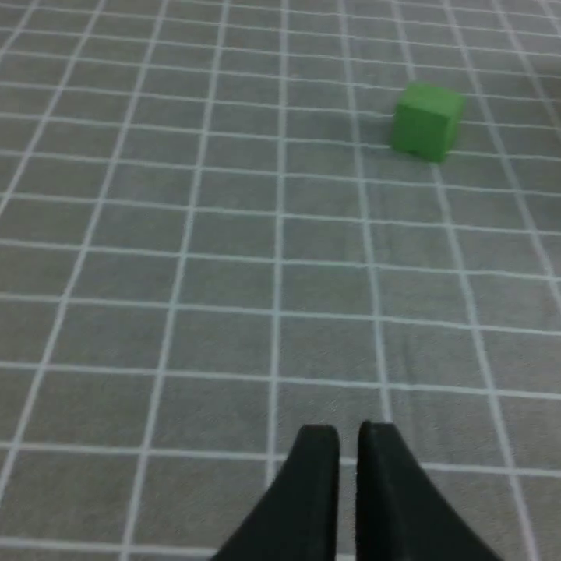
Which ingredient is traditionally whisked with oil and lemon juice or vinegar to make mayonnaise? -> Egg yolk
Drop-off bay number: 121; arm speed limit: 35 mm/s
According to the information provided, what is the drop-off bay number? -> The drop-off bay number is 121.
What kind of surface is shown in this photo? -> A grey surface with a pale grid
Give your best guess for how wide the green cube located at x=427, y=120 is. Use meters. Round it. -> about 0.04m
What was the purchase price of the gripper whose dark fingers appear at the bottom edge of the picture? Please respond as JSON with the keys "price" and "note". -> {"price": null, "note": "The price cannot be determined from the photo."}
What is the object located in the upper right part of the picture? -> A green cube
